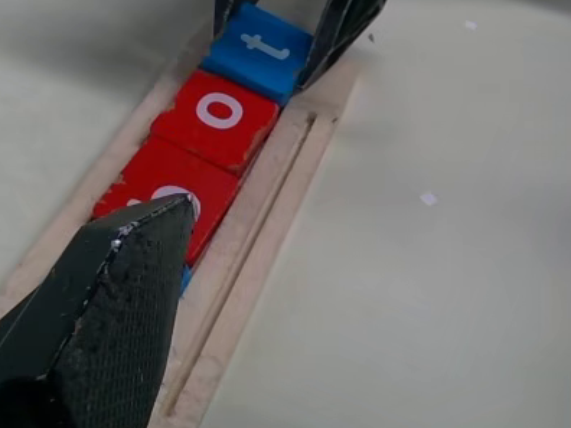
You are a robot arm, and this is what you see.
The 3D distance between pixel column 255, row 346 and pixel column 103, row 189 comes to 6.3 cm.
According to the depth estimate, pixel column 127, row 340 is 7.6 cm from the camera.
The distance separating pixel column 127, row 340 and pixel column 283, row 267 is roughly 9.3 cm.
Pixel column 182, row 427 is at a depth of 14.2 cm.
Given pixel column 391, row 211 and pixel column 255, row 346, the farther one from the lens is pixel column 391, row 211.
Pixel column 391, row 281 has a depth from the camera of 16.9 cm.
